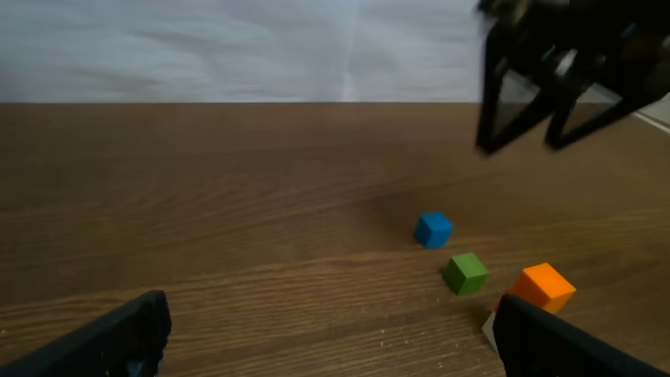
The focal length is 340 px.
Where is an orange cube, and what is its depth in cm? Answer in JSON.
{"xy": [543, 287], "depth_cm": 24.4}
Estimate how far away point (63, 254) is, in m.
0.302
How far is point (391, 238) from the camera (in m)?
0.370
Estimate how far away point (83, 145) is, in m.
0.444
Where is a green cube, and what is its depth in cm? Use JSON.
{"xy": [465, 272], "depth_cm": 31.0}
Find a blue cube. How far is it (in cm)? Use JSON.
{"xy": [433, 229], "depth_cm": 35.4}
